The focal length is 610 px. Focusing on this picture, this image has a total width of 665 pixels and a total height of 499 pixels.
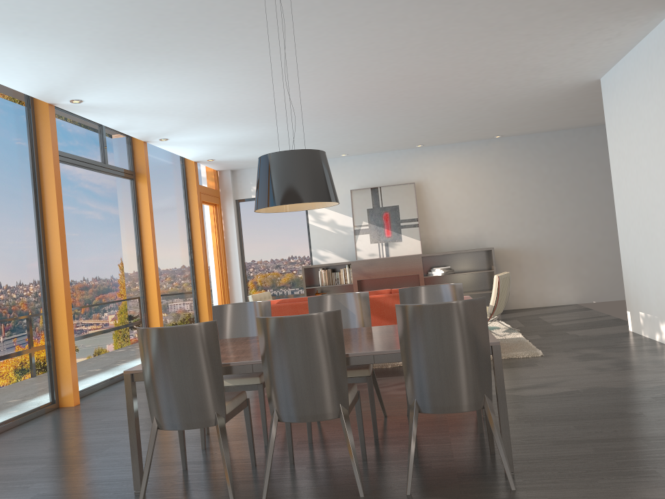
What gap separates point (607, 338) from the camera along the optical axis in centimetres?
710

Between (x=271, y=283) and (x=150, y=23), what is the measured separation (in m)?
7.60

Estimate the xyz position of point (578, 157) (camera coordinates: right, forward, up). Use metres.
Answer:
(4.44, 10.92, 1.67)

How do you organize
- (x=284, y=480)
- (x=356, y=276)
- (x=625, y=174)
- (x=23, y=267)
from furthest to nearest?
(x=356, y=276), (x=625, y=174), (x=23, y=267), (x=284, y=480)

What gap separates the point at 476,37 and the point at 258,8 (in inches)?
86.1

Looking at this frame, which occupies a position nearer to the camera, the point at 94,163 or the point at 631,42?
the point at 631,42

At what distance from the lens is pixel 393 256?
11015 millimetres

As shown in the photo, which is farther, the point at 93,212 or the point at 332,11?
the point at 93,212

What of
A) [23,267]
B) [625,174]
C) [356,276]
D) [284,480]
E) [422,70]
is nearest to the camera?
[284,480]

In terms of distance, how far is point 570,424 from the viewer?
13.2 ft

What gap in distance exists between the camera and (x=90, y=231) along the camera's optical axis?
285 inches

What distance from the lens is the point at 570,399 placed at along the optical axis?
4633mm

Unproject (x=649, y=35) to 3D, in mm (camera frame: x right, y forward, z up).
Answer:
(3129, 5957, 2107)

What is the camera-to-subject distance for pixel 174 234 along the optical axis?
9740 millimetres

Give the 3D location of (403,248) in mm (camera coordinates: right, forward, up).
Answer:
(1285, 11011, 13)

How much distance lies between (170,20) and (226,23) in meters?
0.42

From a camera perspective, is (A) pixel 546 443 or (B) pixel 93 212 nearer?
(A) pixel 546 443

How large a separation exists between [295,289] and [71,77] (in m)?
6.80

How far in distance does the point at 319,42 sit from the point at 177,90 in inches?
71.0

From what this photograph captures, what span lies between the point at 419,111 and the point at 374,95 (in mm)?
1272

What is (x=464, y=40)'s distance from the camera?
5643 mm

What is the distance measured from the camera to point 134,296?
8.19m

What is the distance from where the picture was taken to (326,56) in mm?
5696
